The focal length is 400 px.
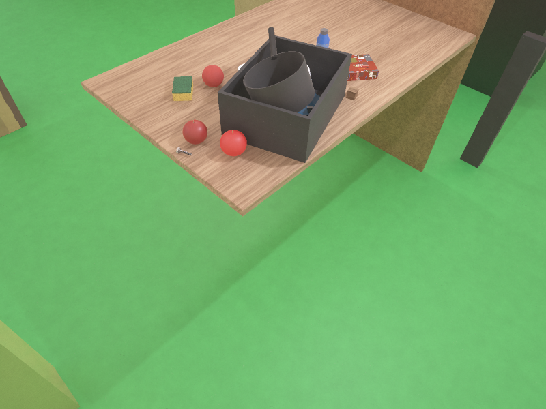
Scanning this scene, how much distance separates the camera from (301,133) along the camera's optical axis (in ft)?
3.919

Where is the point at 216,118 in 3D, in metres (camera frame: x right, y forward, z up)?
(-0.199, 1.407, 0.299)

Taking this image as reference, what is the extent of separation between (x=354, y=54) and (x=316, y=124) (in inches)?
25.75

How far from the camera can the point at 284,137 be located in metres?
1.232

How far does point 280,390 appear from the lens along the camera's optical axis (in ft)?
5.431

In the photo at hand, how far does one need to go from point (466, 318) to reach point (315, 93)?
125.7cm

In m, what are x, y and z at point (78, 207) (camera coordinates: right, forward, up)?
(-1.088, 2.261, -0.017)

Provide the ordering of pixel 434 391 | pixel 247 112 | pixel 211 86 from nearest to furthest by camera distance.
pixel 247 112 < pixel 211 86 < pixel 434 391

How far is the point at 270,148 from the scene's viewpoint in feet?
4.243

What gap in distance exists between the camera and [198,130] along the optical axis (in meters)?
1.267

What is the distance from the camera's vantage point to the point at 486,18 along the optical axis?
1.777m

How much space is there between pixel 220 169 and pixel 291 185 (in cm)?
119.0

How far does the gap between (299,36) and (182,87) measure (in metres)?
0.649

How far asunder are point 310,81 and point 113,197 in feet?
5.026

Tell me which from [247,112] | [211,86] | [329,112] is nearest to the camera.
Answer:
[247,112]

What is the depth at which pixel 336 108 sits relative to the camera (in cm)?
144.2

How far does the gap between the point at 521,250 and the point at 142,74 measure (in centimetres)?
204.9

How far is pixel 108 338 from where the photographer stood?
178.1 cm

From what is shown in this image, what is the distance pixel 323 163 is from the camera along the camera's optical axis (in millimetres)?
2535

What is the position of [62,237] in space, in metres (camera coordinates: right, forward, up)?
(-1.109, 2.127, -0.174)

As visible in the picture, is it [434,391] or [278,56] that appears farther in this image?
[434,391]

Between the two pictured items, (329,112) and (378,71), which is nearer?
(329,112)

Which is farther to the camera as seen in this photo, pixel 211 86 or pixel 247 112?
pixel 211 86
